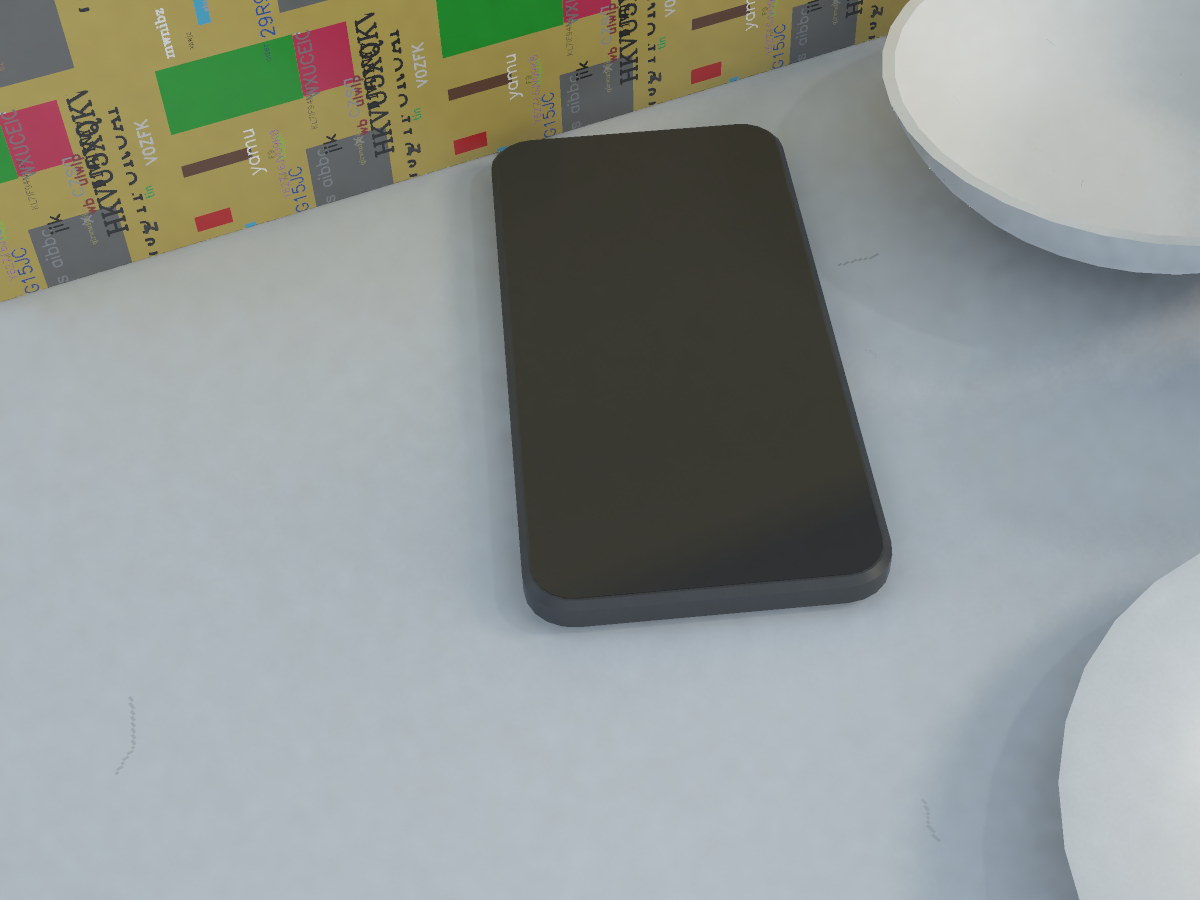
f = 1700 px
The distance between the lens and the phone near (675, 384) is 372 mm.
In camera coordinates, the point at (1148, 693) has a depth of 308 mm.
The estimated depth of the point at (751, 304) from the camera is 390 mm.
